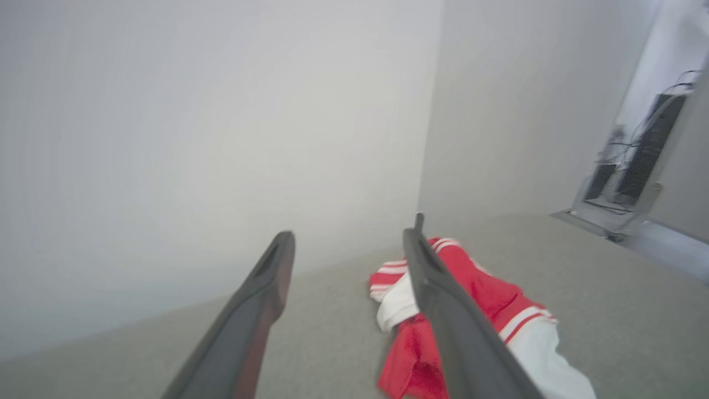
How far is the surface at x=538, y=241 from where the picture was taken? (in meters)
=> Approx. 0.443 m
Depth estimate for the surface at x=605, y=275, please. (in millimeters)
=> Approx. 370 mm
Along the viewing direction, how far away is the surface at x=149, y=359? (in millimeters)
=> Approx. 257 mm
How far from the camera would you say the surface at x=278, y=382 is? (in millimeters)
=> Approx. 236 mm
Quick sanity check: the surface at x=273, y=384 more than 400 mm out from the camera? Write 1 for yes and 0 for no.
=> 0
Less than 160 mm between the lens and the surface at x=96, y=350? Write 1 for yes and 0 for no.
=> 0
